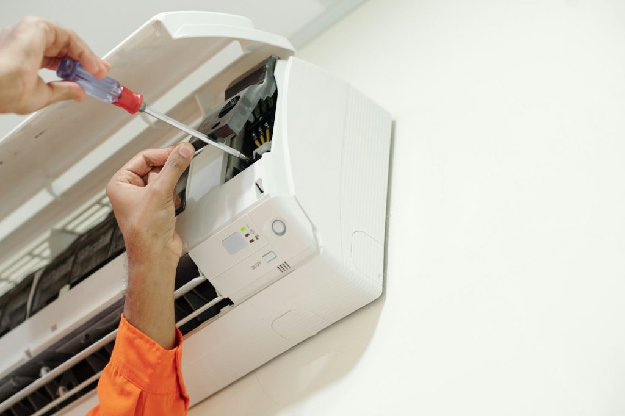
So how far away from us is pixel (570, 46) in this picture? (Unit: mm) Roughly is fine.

1155 mm

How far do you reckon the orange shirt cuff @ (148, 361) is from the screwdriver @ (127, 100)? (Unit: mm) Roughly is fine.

301 mm

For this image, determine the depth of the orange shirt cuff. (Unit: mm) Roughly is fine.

1062 mm

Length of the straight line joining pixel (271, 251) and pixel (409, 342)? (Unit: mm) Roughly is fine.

192 mm

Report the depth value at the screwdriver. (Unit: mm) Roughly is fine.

996 mm

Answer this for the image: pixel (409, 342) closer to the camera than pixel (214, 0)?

yes

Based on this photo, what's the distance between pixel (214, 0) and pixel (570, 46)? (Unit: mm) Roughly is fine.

625 mm

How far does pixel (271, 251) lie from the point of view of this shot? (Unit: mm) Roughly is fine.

1062 mm

